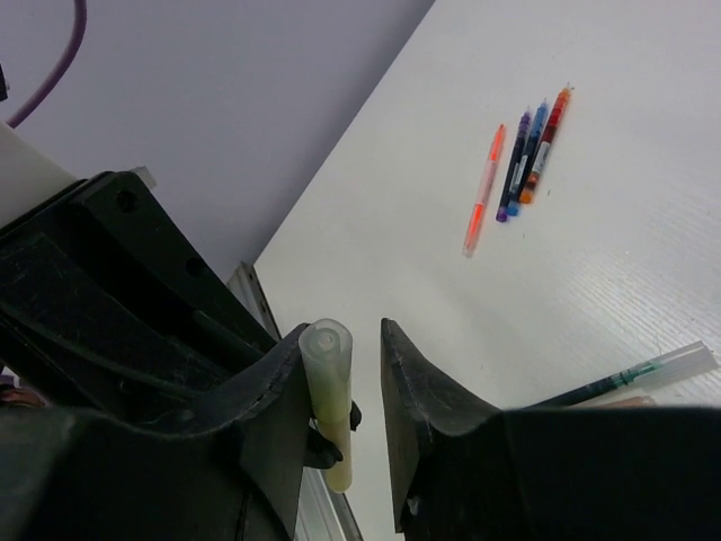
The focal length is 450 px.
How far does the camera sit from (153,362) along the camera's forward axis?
0.467 feet

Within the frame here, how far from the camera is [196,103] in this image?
0.630m

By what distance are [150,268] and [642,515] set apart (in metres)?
0.151

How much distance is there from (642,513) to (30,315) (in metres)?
0.156

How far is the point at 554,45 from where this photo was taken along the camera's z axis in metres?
0.441

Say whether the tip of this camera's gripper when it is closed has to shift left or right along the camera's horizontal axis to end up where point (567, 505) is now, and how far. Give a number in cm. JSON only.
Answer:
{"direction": "right", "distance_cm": 1.9}

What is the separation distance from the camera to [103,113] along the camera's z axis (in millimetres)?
595

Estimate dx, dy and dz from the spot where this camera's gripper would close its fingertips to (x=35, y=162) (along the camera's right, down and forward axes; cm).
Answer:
(-10.7, -5.7, 0.1)

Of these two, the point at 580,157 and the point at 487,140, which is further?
the point at 487,140

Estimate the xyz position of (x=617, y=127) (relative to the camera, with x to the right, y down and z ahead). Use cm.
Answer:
(20.8, -11.9, 35.8)

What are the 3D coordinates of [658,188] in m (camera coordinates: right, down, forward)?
(0.214, -0.061, 0.318)

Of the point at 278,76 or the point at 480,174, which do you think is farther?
the point at 278,76

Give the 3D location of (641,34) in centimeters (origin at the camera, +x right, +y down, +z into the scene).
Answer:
(23.8, -20.4, 37.5)

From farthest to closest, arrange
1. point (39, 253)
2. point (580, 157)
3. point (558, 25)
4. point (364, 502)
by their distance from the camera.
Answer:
point (558, 25) > point (364, 502) > point (580, 157) > point (39, 253)

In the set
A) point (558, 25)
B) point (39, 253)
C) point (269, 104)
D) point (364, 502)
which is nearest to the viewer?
point (39, 253)

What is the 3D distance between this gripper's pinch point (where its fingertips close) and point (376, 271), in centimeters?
36.4

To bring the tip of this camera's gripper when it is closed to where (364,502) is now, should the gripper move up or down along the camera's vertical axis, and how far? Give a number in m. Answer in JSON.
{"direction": "down", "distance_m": 0.188}

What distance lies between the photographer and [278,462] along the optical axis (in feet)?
0.293

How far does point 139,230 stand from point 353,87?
61.9 centimetres

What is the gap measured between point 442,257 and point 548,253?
0.362 ft

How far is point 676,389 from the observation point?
0.874 feet

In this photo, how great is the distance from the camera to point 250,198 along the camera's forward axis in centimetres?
74.3

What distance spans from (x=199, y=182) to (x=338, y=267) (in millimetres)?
292

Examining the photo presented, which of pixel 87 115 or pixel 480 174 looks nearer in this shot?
pixel 480 174

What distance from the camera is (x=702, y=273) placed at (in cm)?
27.9

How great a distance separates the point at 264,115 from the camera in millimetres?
674

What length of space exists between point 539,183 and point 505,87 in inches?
5.50
